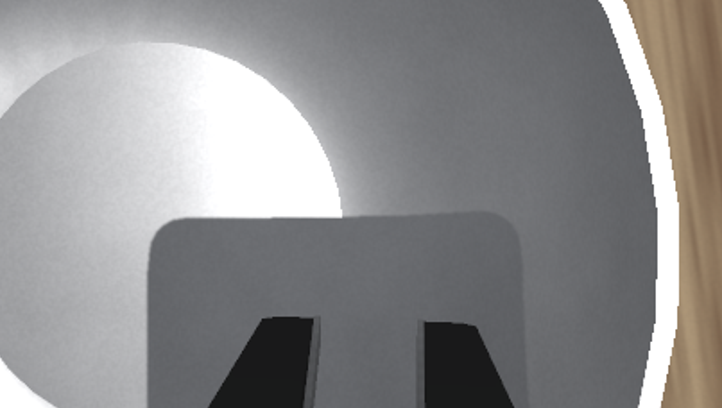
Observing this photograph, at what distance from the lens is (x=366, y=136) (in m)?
0.231

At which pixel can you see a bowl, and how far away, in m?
(94,145), 0.236 m

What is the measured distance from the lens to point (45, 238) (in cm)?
23.7

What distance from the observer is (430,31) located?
21.9 cm

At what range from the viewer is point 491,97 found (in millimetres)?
216

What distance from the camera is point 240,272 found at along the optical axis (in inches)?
9.21

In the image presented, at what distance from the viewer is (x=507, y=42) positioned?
0.209m

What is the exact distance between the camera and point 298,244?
0.233 metres

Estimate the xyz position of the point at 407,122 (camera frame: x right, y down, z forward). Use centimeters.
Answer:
(0.8, -1.5, 22.8)

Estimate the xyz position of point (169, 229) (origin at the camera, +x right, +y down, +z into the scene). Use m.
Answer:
(-0.036, 0.005, 0.235)

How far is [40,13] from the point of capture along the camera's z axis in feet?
0.772
